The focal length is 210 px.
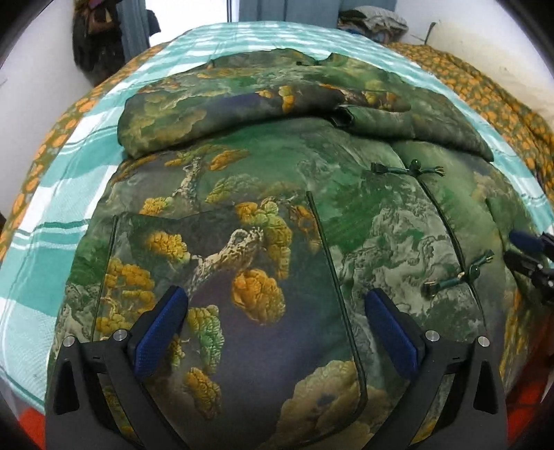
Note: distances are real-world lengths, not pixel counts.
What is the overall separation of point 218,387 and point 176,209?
10.5 centimetres

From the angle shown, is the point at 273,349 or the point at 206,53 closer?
the point at 273,349

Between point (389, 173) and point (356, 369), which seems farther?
point (389, 173)

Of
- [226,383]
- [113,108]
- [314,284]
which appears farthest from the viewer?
[113,108]

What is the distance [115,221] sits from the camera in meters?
0.12

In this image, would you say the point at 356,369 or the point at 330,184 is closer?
the point at 356,369

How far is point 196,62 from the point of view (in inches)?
14.02

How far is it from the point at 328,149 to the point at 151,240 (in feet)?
0.47

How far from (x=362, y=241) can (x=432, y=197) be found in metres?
0.08

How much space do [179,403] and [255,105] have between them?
226 mm

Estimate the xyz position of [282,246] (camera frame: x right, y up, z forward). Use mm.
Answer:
(3, -8, 112)

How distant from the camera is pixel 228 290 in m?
0.10

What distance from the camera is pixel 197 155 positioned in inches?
6.14

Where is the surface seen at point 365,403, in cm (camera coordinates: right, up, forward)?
(4.0, -7.7, 6.7)

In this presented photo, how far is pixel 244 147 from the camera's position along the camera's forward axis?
0.16 meters

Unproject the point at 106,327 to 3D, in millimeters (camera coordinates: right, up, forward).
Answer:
(-92, -52, 80)

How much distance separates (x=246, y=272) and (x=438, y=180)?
0.568 feet

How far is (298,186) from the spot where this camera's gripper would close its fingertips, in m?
0.07

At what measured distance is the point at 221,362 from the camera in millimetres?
80

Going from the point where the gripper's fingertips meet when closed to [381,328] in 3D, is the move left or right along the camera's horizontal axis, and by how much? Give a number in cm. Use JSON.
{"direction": "right", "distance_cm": 4.7}

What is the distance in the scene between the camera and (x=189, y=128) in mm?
168

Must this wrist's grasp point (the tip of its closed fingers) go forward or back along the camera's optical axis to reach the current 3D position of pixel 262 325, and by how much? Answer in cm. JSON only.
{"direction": "back", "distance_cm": 4.0}

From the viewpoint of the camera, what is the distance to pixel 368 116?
0.17 meters

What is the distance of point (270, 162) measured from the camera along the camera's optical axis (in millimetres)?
147

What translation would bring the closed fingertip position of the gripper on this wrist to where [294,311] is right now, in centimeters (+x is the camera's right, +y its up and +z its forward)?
(0.9, -0.1, -3.6)

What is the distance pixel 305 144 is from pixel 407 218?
9.5 centimetres

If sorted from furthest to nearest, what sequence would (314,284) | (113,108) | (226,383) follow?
(113,108), (314,284), (226,383)
